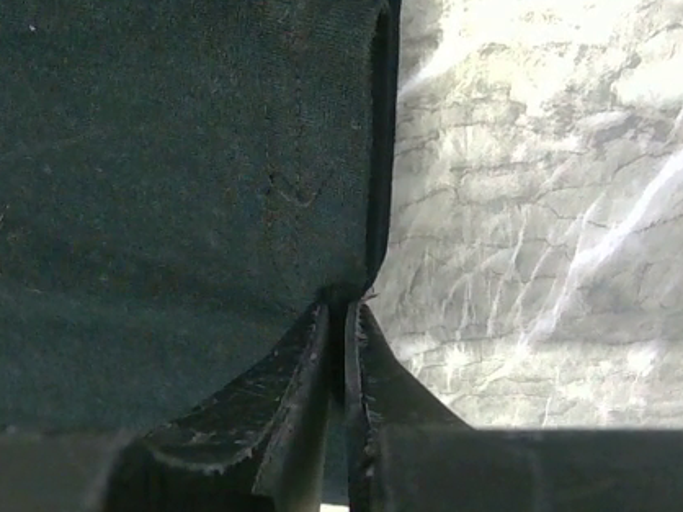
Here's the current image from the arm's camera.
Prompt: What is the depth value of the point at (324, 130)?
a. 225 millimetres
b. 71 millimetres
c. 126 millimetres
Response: c.

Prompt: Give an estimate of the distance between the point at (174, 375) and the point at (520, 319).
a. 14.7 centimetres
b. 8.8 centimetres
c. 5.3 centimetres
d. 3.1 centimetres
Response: b.

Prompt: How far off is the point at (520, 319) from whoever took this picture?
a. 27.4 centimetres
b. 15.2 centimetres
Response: b.

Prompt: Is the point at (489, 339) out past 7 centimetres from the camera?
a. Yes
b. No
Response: a.

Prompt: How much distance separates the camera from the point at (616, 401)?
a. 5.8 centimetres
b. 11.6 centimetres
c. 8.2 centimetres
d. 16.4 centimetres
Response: d.

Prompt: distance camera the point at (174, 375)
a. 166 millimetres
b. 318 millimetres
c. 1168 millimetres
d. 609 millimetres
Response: a.

